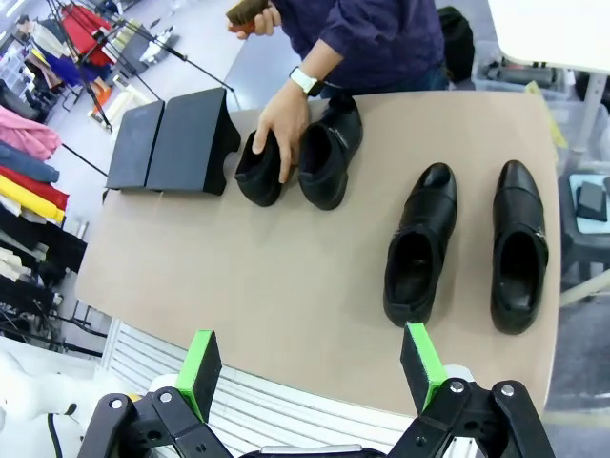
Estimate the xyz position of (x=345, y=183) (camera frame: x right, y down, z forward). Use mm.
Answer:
(73, -95, 621)

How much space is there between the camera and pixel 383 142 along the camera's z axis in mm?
633

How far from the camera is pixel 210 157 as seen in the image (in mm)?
714

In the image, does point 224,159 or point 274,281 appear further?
point 224,159

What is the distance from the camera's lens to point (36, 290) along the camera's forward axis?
7.674 feet

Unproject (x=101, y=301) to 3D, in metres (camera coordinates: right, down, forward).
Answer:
(-0.555, 0.180, 0.821)

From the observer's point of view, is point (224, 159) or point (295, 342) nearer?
point (295, 342)

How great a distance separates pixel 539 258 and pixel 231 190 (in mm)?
616

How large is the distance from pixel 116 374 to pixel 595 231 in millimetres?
1489

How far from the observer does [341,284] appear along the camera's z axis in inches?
22.18

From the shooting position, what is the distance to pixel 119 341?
3.060ft

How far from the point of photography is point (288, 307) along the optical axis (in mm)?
587

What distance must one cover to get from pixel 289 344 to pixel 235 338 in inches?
4.36

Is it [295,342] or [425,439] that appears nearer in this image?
[425,439]

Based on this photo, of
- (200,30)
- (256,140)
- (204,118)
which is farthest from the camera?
(200,30)

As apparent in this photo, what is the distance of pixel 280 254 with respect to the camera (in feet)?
2.084

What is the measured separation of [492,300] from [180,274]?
61.0cm

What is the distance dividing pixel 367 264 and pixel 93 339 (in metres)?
2.383

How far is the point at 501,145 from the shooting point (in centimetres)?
52.8

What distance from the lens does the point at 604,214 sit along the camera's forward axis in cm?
74.1

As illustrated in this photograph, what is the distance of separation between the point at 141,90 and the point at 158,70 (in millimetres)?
459

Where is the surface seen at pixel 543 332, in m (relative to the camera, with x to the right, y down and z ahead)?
(0.340, 0.137, 0.398)

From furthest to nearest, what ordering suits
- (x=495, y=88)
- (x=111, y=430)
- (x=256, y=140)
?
(x=495, y=88) > (x=256, y=140) > (x=111, y=430)
